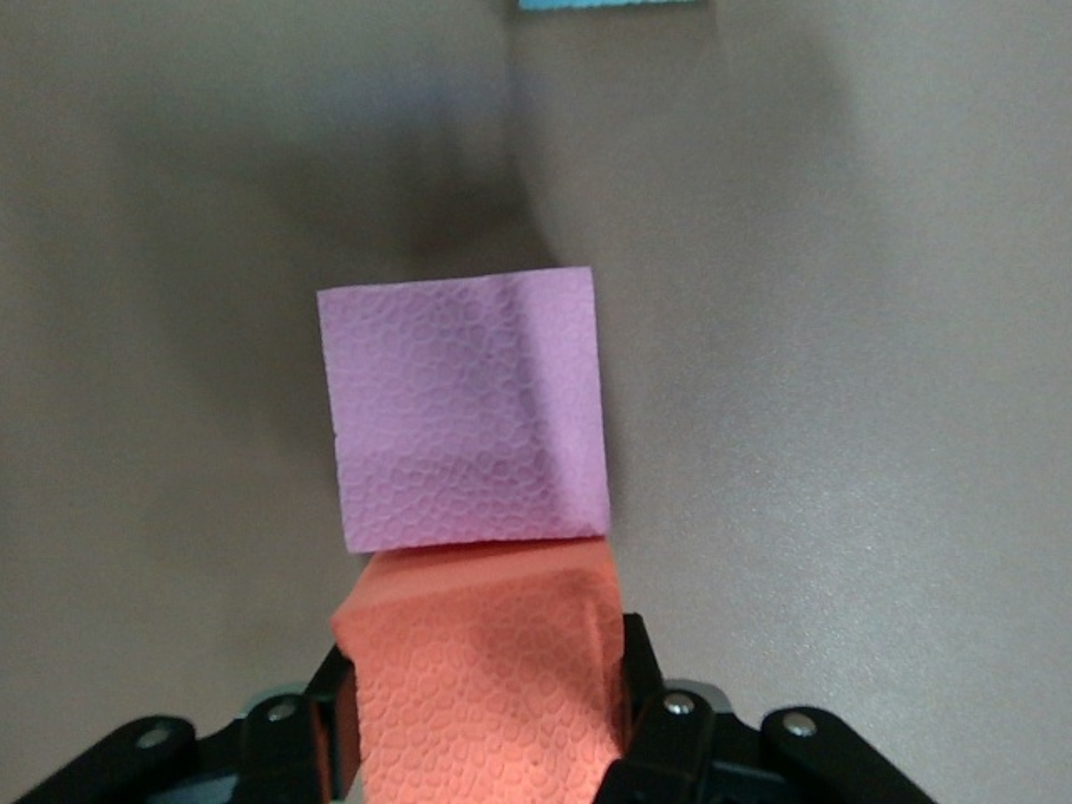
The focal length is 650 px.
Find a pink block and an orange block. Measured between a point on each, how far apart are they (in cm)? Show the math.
Pink block: at (466, 414), depth ≈ 14.4 cm
Orange block: at (481, 649), depth ≈ 13.6 cm
Offset across the image ≈ 4.9 cm
Depth offset = 14.4 - 13.6 = 0.8 cm
Distance = sqrt(offset across the image^2 + depth offset^2) = sqrt(4.9^2 + 0.8^2) = 5.0 cm
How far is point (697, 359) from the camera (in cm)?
20.0
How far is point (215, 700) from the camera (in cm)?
22.5
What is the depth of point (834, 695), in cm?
20.4
